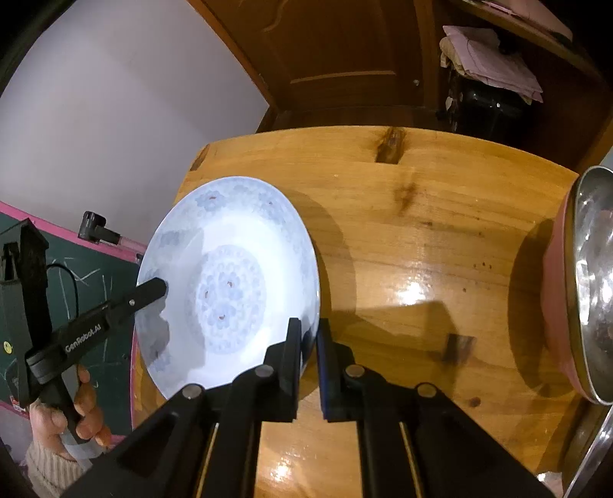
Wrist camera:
what depth is the spot at pixel (190, 357) at
Answer: approximately 15.8 cm
How much distance separates the camera from the spot at pixel (382, 96)?
Answer: approximately 90.0 cm
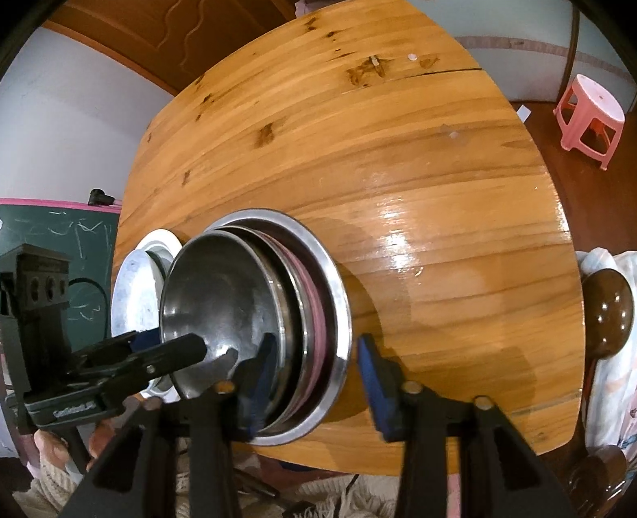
what depth is the spot at pixel (325, 400) at
Answer: approximately 10.7 cm
How much distance separates the camera from the spot at pixel (173, 92)?
Answer: approximately 113.0 cm
